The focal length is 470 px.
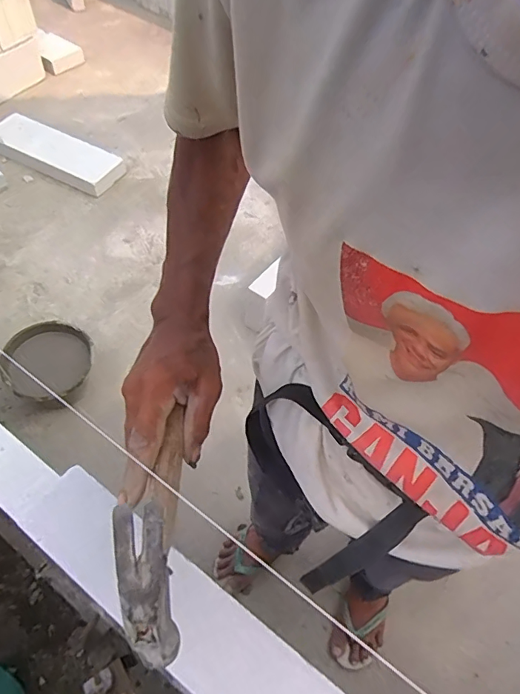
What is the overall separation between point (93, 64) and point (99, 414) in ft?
5.74

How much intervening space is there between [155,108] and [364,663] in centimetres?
211.9

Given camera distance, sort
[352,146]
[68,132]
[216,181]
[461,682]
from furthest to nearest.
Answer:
[68,132] > [461,682] > [216,181] > [352,146]

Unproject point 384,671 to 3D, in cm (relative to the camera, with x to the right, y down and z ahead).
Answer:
(27.8, 72.0, 109.5)

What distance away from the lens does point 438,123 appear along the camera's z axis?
0.17 m

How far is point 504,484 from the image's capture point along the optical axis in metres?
0.30

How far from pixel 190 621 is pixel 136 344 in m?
1.17

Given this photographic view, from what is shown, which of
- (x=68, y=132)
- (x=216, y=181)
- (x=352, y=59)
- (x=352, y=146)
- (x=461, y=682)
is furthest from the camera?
(x=68, y=132)

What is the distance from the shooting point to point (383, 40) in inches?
6.93

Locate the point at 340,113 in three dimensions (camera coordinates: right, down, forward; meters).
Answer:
(0.036, -0.104, 0.206)

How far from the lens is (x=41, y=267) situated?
1.67 meters

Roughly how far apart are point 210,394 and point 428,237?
25.8cm

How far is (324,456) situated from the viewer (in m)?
0.41

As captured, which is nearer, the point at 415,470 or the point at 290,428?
the point at 415,470

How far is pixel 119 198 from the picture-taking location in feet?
6.02

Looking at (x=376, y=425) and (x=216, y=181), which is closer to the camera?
(x=376, y=425)

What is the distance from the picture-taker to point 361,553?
16.59 inches

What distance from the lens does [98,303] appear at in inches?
63.60

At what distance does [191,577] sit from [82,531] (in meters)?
0.11

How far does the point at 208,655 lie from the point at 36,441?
108.4 cm

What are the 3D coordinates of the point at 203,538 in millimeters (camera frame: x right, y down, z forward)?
(-140, 469, 1194)

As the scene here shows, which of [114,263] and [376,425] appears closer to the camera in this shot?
[376,425]

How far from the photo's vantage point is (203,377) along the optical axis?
0.41 m
